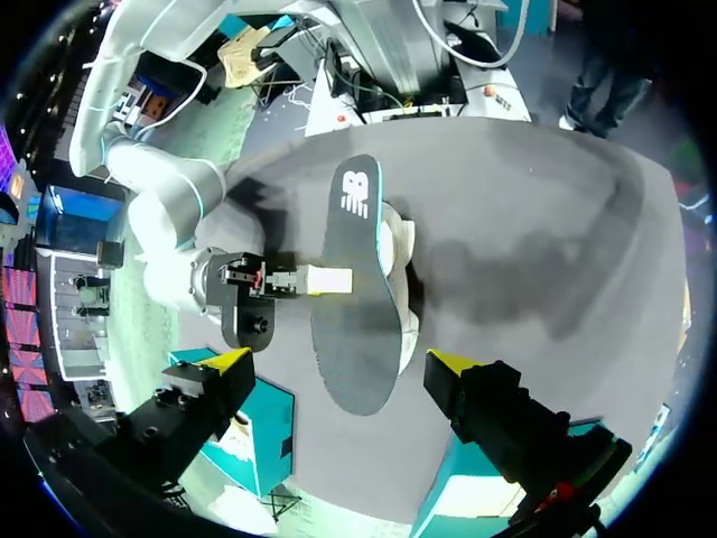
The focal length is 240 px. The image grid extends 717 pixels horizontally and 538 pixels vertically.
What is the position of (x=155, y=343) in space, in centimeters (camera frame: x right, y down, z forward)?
(-276.3, 107.0, 239.2)

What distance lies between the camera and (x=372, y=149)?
1.482 feet

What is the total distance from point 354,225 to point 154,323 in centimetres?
360.3

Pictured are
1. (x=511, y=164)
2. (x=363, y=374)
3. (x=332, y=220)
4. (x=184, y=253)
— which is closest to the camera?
(x=363, y=374)

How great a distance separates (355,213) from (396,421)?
39.2 cm

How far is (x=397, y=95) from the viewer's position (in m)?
0.669

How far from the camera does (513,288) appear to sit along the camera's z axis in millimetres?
328

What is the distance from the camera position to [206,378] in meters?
0.064

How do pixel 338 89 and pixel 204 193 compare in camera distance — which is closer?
pixel 204 193

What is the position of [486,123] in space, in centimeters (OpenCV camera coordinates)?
(27.7, -29.2, 35.6)

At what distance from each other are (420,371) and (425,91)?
2.754 feet

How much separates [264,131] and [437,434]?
219.6 cm

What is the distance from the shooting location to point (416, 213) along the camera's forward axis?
0.408m

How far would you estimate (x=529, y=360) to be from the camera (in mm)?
300

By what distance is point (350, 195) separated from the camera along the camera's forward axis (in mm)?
236

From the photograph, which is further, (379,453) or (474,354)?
(379,453)

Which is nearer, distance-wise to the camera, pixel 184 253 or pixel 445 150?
pixel 184 253

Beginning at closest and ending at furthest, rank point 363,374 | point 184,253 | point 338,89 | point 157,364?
point 363,374
point 184,253
point 338,89
point 157,364

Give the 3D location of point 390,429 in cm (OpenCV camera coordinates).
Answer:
(8.0, 31.9, 38.5)

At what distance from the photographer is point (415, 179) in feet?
1.352

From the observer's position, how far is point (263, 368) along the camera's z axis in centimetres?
52.1

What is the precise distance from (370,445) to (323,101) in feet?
3.713

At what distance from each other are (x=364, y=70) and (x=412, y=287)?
781mm
